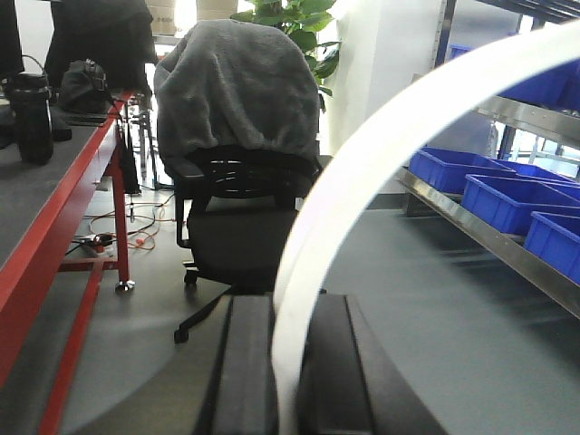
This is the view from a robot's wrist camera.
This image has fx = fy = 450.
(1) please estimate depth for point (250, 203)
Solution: 74.6in
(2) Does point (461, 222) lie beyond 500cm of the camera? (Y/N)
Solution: N
